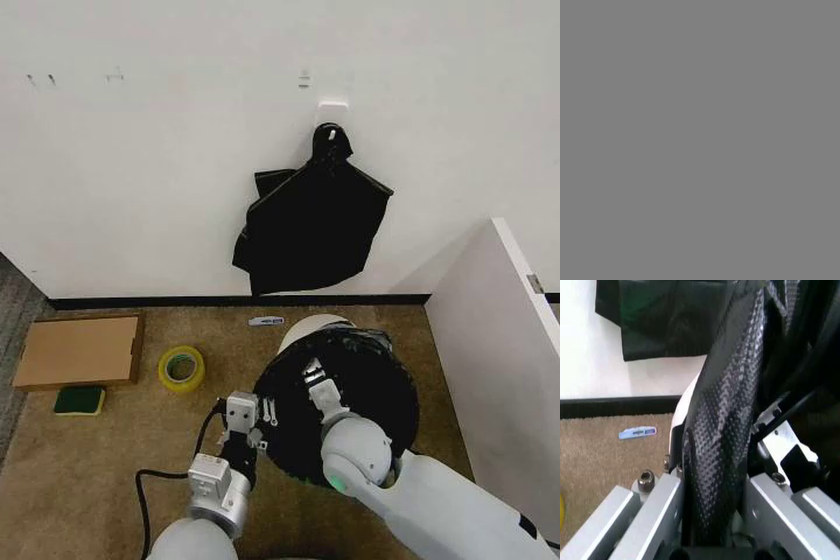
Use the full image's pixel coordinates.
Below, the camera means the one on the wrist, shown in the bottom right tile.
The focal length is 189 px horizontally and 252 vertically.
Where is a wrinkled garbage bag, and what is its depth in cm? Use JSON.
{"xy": [724, 437], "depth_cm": 7.7}
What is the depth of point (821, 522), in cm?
6.9
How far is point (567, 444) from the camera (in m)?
0.49
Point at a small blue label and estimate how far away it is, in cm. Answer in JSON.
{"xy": [637, 433], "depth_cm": 55.5}
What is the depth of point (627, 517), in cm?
7.6
